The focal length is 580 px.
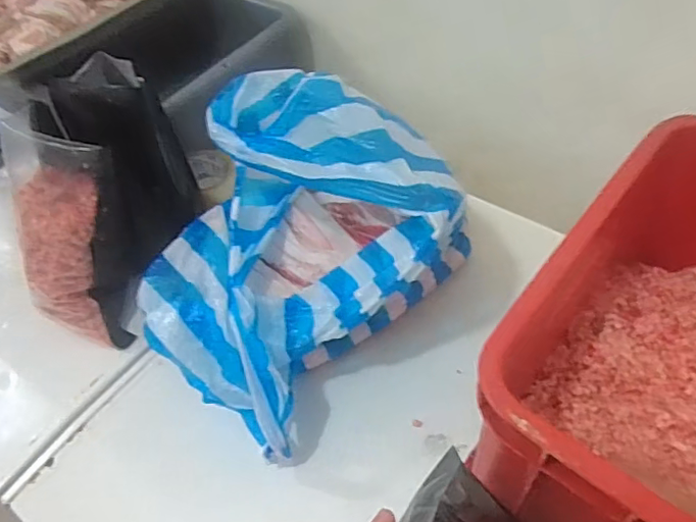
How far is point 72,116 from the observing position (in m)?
0.643

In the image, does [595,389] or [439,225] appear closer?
[439,225]

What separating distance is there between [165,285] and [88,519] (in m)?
0.247

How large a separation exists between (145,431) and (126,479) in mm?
51

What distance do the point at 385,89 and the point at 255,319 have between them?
535 millimetres

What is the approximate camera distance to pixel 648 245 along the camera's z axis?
587 millimetres

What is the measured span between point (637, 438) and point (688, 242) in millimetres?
201

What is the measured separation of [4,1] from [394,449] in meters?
0.794

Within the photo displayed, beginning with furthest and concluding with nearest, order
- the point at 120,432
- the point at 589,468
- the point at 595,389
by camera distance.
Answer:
the point at 120,432 → the point at 595,389 → the point at 589,468

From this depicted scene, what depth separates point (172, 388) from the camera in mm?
651

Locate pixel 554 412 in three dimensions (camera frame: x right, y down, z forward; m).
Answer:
(0.192, 0.141, 0.534)

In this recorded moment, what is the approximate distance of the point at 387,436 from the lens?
602 mm

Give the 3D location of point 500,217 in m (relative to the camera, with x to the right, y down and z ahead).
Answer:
(0.206, -0.059, 0.778)

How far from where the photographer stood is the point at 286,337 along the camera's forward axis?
1.857ft

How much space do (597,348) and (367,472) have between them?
0.834ft

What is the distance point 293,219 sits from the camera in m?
0.643

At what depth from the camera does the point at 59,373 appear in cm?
67.4

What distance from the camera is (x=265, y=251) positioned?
626 mm

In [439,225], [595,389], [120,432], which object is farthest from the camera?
[120,432]

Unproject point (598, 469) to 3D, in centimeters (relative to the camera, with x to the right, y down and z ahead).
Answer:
(13.8, 11.5, 31.7)

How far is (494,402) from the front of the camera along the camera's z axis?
1.144ft

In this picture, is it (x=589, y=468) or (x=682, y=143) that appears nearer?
(x=589, y=468)

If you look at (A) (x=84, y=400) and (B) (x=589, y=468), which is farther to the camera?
(A) (x=84, y=400)
